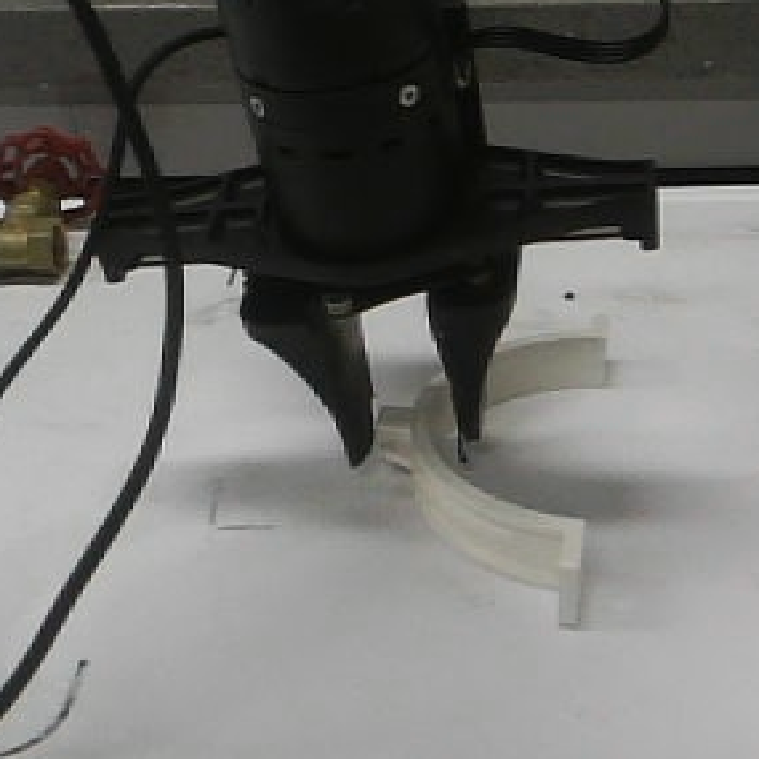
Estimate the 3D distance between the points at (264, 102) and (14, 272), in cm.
27.7
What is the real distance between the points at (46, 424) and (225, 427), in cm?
6.4
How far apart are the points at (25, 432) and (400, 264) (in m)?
0.183
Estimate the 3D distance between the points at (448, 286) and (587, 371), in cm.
11.9
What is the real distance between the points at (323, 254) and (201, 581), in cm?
10.4
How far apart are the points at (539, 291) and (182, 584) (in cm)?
22.9
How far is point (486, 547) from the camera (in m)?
0.381
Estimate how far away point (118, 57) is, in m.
0.621
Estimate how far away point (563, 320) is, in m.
0.533
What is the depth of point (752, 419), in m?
0.460
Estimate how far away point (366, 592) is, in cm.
37.5
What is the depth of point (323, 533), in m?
0.400
